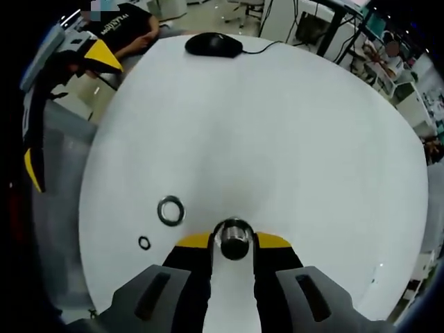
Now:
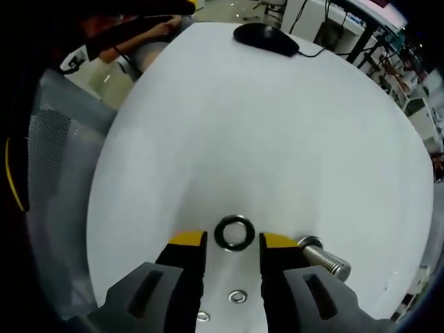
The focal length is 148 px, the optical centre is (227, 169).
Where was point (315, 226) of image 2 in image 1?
[248, 208]
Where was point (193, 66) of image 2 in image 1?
[151, 83]
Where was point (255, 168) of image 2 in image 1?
[188, 159]
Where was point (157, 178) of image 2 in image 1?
[124, 174]
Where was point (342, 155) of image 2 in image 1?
[280, 139]
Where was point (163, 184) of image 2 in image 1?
[127, 177]
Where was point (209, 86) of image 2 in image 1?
[160, 99]
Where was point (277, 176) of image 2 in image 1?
[206, 164]
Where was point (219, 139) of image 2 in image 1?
[163, 139]
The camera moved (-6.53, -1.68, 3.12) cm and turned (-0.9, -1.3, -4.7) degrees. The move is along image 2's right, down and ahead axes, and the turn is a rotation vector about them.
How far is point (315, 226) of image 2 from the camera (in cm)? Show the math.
In image 1: (248, 208)
Lens distortion: too large to triangulate
Depth by eye ≈ 12.1 cm
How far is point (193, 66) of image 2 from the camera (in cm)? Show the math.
In image 1: (151, 83)
Lens distortion: too large to triangulate
Depth by eye ≈ 16.3 cm
